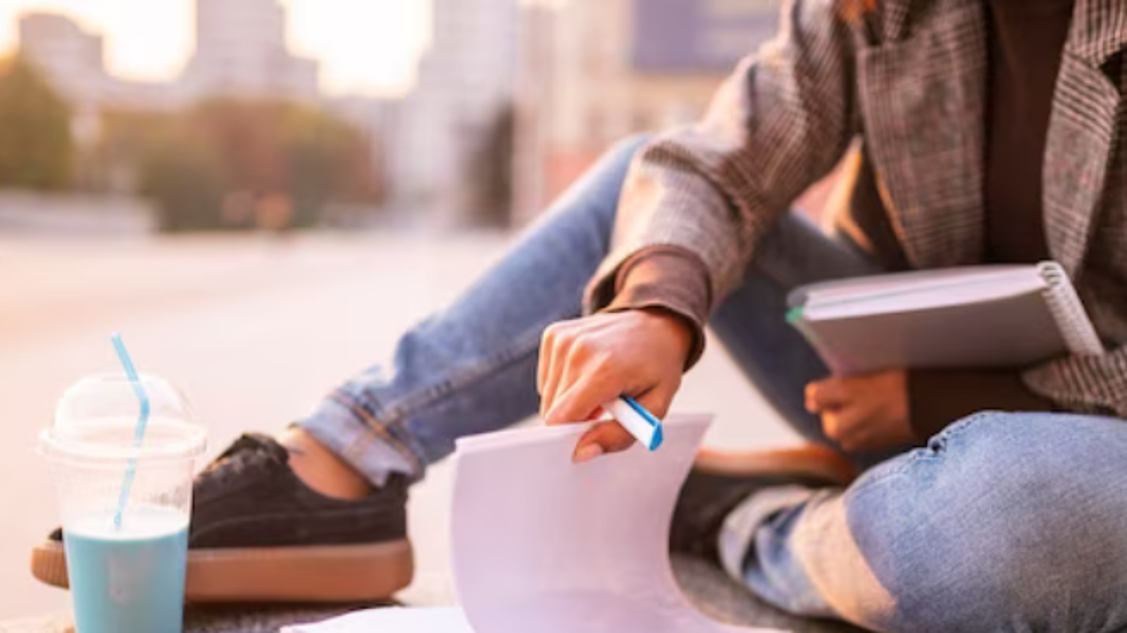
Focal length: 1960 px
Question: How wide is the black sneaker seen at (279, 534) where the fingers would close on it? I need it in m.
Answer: approximately 0.099 meters

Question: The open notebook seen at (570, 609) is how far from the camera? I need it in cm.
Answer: approximately 110.1 centimeters

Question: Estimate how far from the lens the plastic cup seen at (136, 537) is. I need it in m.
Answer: approximately 1.121 meters

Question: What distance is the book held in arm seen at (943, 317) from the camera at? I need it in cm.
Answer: approximately 118.3 centimeters

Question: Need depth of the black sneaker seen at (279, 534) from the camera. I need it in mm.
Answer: approximately 1259 millimeters

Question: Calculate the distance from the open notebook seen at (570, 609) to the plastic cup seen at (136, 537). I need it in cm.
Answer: approximately 25.2 centimeters

